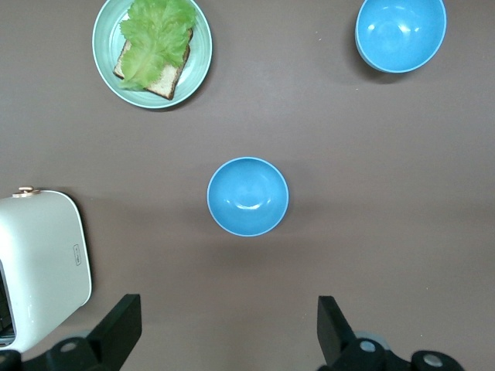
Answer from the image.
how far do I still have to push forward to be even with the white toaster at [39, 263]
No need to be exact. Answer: 0.27 m
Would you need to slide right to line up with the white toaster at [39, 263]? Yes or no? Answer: no
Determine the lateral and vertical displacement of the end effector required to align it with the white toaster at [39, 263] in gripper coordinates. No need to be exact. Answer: left 0.31 m / down 0.07 m
